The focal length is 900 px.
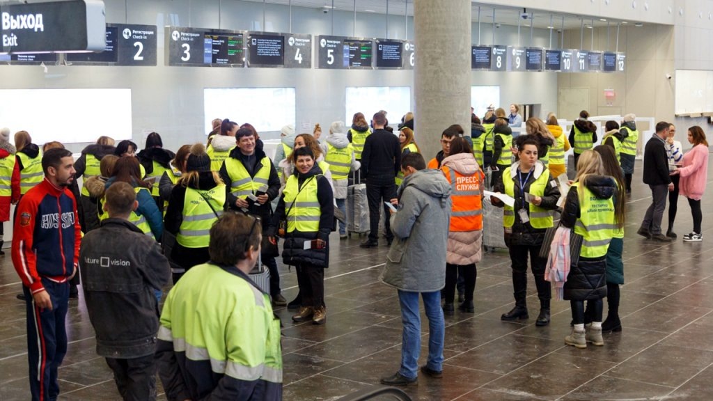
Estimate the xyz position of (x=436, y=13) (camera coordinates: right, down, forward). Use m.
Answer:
(1.04, -2.42, 11.62)

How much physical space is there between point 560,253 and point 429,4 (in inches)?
219

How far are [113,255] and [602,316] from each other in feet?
16.0

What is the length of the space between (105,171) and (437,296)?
316cm

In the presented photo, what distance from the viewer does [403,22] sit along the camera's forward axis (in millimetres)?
20578

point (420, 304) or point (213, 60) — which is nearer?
point (420, 304)

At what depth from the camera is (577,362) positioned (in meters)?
6.89

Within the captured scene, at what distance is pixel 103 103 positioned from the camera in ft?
45.9

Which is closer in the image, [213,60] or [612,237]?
[612,237]

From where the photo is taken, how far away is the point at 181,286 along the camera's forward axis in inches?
136

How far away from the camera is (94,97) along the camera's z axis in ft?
45.6

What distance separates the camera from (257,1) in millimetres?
16438

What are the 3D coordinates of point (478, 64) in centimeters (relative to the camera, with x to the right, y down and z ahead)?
(275, -306, 2019)

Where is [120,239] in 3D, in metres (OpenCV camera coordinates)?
(-1.21, 0.20, 4.60)

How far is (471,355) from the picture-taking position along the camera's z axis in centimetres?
706

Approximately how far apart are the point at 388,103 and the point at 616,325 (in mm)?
13305

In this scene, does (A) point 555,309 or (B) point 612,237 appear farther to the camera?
(A) point 555,309

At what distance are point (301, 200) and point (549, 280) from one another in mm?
2184

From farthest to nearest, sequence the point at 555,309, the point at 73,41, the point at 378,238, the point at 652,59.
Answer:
the point at 652,59, the point at 378,238, the point at 555,309, the point at 73,41

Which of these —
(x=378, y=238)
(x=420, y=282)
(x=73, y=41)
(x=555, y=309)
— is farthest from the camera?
(x=378, y=238)

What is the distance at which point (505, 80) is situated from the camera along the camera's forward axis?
25.2 meters

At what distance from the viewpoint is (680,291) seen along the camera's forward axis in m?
9.31

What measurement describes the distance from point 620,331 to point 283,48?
367 inches
